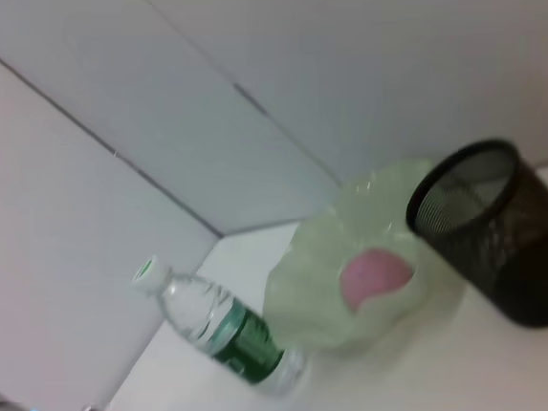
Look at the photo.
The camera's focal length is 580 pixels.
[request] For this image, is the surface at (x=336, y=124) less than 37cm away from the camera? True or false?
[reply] False.
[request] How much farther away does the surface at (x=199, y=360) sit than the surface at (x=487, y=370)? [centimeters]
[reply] About 34.6cm.
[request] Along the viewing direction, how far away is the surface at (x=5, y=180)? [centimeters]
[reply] About 84.4cm.
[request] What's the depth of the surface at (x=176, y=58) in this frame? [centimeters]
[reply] About 62.3cm.
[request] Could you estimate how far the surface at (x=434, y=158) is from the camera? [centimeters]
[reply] About 54.2cm.
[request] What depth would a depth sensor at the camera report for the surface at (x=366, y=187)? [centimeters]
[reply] About 59.6cm.
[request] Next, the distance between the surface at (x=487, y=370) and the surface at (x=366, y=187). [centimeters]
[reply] About 24.9cm.
